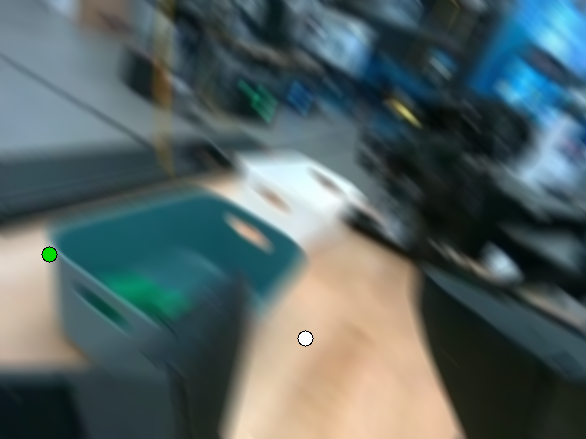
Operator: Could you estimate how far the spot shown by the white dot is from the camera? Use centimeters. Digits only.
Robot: 40.4
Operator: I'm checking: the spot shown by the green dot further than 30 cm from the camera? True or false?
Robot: True.
